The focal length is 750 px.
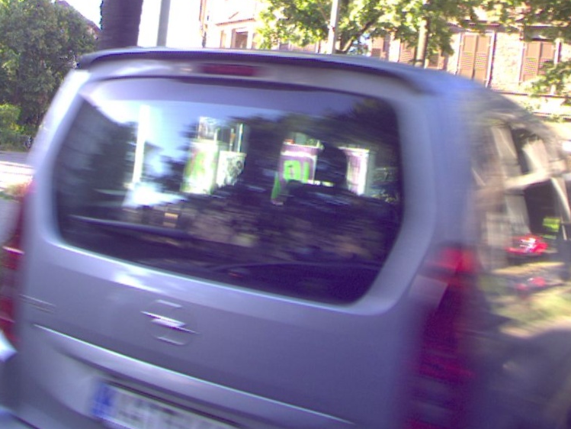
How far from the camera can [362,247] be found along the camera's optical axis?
2.02 m

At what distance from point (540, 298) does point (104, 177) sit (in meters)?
1.46

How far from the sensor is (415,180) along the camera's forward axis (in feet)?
6.52

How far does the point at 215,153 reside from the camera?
7.65 feet

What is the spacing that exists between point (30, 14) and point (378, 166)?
63.4 m

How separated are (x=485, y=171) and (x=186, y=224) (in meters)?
0.88

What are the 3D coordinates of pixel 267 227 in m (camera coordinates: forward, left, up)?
(2.19, 0.05, -0.03)

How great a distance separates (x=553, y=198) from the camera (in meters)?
2.83

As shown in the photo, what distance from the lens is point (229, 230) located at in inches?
83.4

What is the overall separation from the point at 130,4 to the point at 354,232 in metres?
4.17

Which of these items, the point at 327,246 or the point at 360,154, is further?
the point at 327,246

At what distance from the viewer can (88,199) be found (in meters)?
2.65

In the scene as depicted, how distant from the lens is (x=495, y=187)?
2098mm

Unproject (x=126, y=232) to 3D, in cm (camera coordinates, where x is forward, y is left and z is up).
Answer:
(263, 56, -6)

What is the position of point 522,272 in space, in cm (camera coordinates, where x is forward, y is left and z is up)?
(234, -71, -16)

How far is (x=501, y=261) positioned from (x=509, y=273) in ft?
0.50

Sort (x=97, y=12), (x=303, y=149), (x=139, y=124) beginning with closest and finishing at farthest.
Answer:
(x=303, y=149), (x=139, y=124), (x=97, y=12)

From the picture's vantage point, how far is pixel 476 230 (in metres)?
2.05

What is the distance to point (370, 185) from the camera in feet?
6.66

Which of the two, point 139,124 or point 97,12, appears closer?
point 139,124

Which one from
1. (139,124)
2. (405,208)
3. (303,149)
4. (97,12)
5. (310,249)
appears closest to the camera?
(405,208)

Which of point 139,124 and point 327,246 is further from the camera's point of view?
point 139,124

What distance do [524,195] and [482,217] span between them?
501 mm
